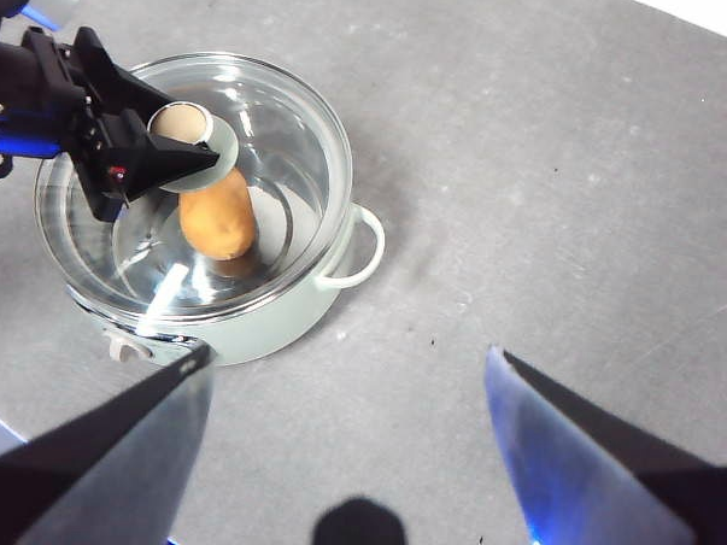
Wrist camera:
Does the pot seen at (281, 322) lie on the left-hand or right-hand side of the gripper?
Left.
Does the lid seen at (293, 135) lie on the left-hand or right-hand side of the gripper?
Left.
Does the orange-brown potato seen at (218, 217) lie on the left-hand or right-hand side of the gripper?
Left.
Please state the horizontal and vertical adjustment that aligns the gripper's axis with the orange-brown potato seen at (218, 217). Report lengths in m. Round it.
Left by 0.11 meters; down by 0.06 meters.
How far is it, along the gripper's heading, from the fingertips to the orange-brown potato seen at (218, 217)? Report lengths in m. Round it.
0.31 meters.
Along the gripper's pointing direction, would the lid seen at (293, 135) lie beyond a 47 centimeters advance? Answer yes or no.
No.
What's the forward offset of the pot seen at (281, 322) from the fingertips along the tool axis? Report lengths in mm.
258 millimeters.
